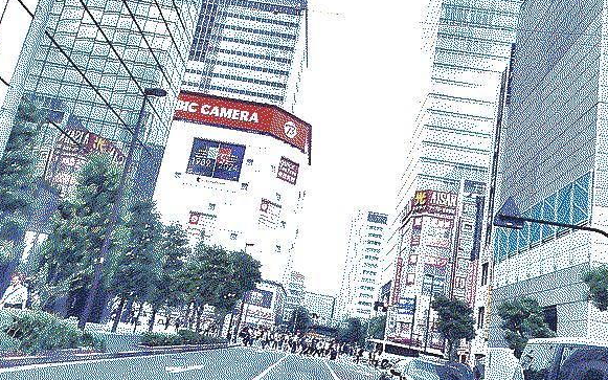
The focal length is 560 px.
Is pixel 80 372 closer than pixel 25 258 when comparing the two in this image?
Yes

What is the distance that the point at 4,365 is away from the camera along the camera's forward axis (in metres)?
12.4

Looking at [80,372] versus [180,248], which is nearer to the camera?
[80,372]

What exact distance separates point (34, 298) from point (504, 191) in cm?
4533

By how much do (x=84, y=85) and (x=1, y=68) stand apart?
93.5 ft

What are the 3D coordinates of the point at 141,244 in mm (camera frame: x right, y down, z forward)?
(-10288, 3454, 35638)

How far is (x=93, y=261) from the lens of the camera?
27840mm

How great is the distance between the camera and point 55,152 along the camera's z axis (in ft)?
121

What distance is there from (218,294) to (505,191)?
101ft

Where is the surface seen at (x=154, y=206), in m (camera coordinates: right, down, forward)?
(-9.89, 1.11, 37.17)

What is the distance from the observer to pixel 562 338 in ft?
26.2

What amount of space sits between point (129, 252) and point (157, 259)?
206cm

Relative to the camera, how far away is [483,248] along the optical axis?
63069 millimetres

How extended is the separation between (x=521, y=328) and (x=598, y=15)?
24.9 metres

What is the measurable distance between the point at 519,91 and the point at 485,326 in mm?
24573

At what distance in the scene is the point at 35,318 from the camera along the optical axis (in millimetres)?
16198

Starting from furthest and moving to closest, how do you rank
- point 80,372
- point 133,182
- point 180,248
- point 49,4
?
1. point 180,248
2. point 133,182
3. point 49,4
4. point 80,372

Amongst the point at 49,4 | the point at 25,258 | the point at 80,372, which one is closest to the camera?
the point at 80,372

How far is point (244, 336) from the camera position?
58811mm

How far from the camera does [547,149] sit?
48.0 meters

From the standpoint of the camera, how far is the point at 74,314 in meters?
43.2

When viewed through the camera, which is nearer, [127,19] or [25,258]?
[25,258]

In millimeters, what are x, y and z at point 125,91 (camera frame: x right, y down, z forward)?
(-14233, -7818, 44835)
